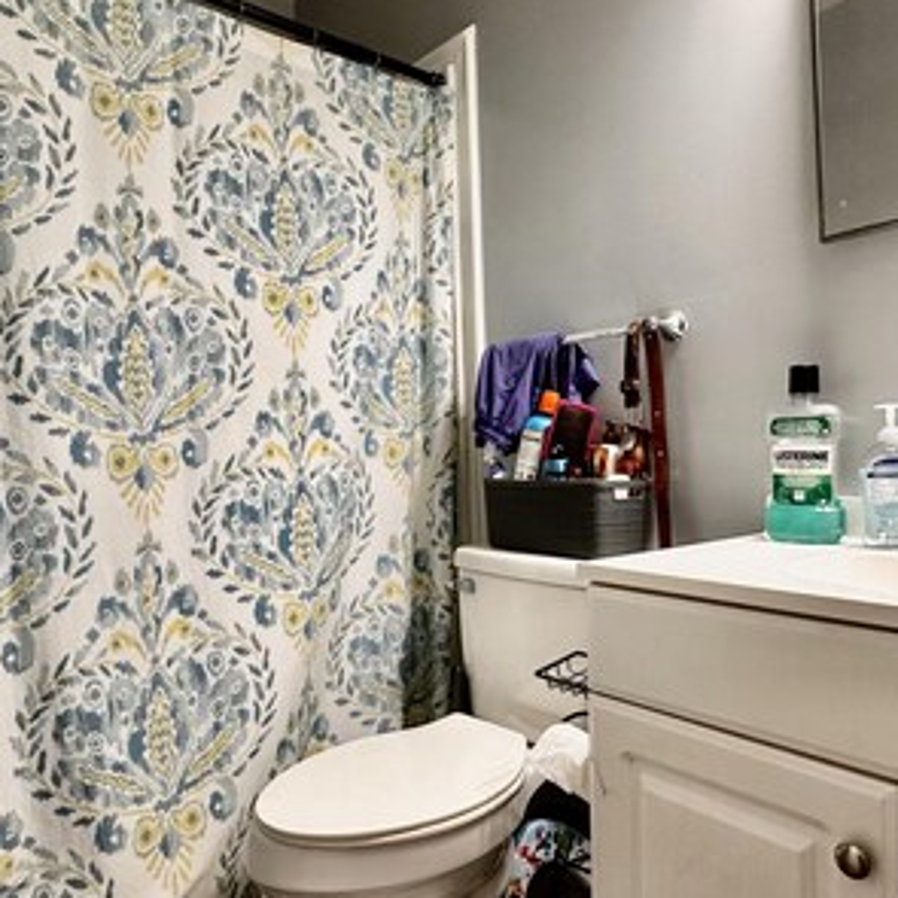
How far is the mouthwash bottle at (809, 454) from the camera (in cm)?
111.3
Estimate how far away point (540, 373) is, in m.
1.551
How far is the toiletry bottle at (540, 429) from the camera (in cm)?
146.4
